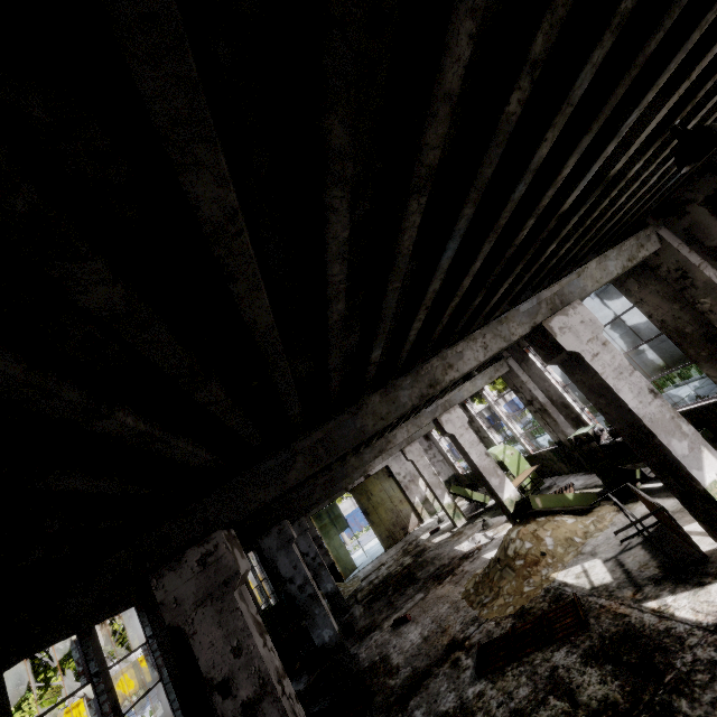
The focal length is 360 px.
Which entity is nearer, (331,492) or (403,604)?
(403,604)

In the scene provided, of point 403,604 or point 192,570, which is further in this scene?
point 403,604

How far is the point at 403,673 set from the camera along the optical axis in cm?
736

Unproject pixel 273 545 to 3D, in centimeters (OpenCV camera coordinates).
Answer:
(-220, 485, 932)

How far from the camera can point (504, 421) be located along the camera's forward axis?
1427cm

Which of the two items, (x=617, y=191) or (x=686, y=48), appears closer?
(x=686, y=48)

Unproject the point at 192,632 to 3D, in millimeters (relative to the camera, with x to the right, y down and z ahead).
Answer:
(-1710, 2816, 3686)

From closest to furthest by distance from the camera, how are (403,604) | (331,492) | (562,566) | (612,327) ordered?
(562,566) < (403,604) < (331,492) < (612,327)

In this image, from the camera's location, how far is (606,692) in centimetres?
419

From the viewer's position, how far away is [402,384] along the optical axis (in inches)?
193

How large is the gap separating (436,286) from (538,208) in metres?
1.09

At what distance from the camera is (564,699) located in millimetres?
4465

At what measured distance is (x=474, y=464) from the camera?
10.6 metres

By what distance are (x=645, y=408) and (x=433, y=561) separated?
10.6 meters

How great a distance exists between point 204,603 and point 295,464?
1664mm

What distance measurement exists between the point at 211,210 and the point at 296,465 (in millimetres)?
3677

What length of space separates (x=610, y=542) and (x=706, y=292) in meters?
4.91

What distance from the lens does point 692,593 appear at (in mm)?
4703

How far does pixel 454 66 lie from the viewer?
4.59 ft

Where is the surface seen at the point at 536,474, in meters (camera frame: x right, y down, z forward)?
(6.61, 4.32, 13.34)

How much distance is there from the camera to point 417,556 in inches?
596

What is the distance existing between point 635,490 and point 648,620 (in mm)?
2184

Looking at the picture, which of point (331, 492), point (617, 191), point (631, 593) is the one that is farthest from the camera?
point (331, 492)
